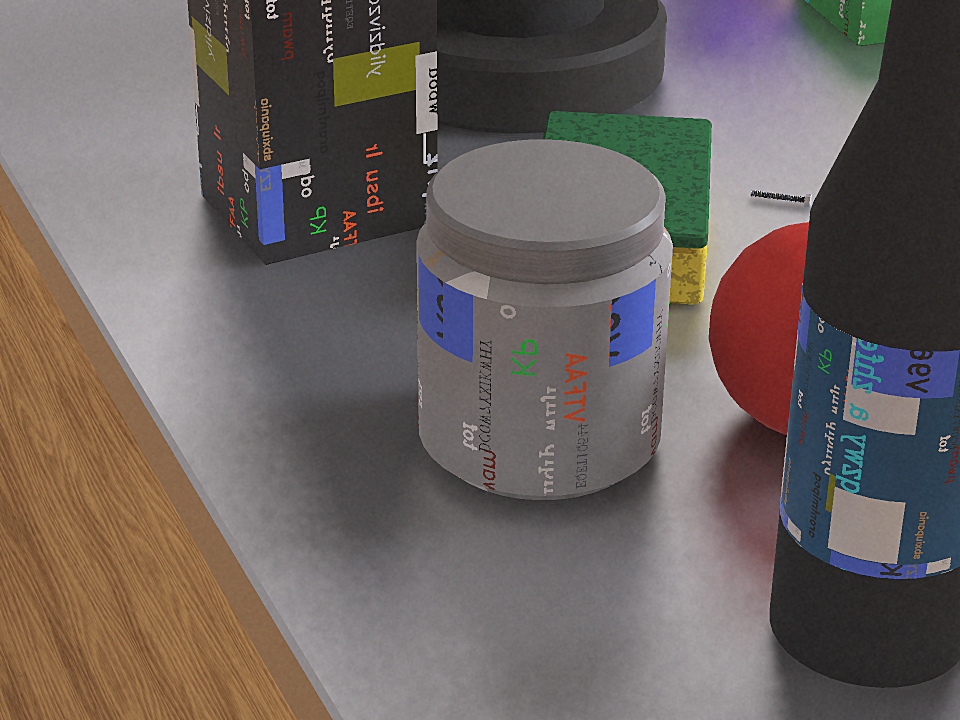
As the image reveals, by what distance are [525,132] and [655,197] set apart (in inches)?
10.82

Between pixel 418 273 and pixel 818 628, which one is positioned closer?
pixel 818 628

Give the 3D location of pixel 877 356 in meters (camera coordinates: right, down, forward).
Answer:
(0.106, -0.001, 0.544)

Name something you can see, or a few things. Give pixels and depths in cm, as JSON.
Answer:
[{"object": "bolt", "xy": [783, 197], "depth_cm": 86.4}]

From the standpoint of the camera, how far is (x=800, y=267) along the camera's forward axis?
0.676 metres

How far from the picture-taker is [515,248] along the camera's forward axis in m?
0.629

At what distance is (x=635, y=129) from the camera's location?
33.58 inches

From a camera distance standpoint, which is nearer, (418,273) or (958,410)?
(958,410)

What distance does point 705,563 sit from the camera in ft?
2.134

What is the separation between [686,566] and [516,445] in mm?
67

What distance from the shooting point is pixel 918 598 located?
0.583 meters

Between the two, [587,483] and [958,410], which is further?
[587,483]

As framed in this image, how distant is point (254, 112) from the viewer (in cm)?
78.2

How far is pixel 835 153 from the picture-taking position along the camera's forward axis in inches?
35.68

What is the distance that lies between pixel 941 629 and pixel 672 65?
45.4 cm

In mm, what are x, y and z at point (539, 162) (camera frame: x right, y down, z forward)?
(20, -65, 675)

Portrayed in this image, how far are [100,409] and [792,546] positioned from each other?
1323 millimetres

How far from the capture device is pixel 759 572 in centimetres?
64.7
